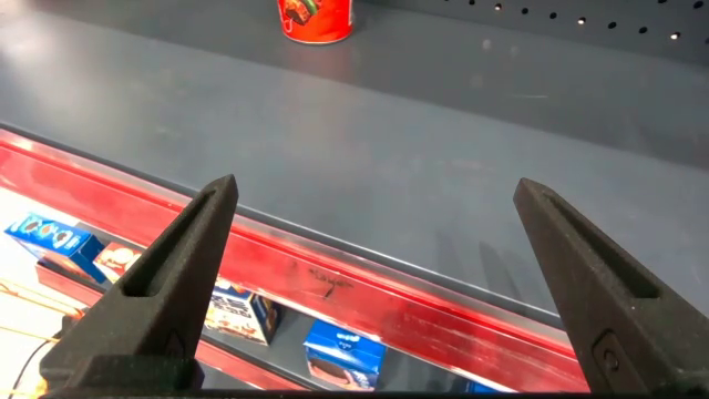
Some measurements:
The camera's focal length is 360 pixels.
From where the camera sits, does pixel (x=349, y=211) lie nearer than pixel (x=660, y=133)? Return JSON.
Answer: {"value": true}
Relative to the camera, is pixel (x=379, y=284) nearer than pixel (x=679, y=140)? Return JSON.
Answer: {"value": true}
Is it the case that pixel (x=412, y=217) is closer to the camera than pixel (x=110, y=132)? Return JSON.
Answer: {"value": true}
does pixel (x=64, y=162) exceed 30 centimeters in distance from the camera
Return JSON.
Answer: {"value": false}
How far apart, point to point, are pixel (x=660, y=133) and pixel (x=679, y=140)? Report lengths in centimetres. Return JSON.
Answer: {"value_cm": 1.0}
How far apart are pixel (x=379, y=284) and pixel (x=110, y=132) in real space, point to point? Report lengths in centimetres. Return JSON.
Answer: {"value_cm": 18.9}
